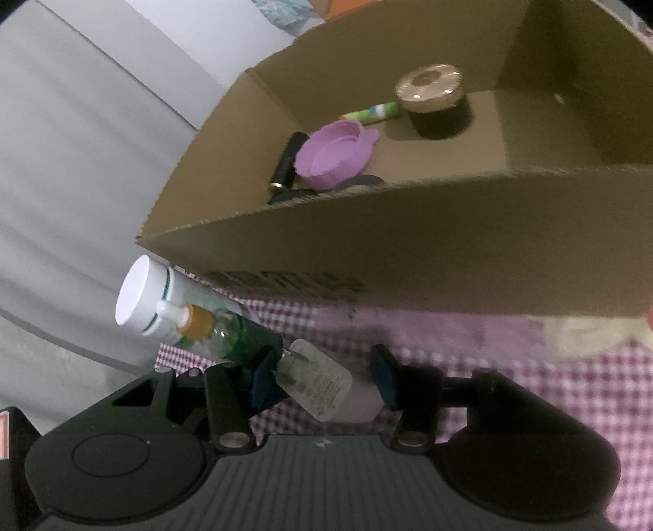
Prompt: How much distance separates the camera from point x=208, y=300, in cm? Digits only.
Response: 19.3

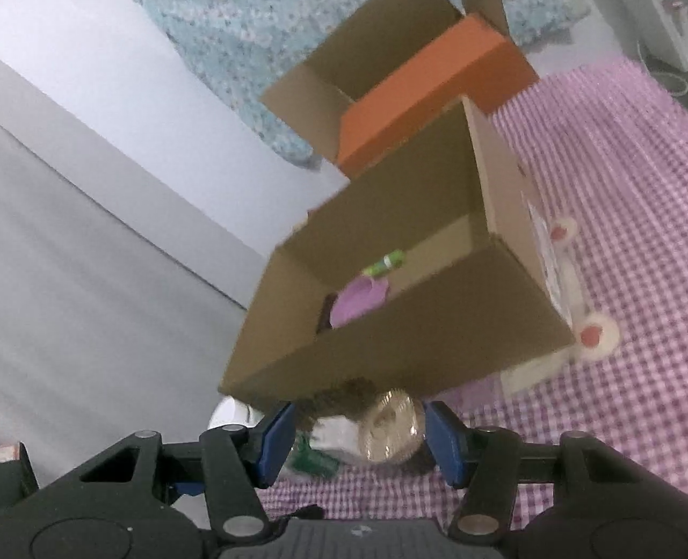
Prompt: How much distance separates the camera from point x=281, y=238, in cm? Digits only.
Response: 130.2

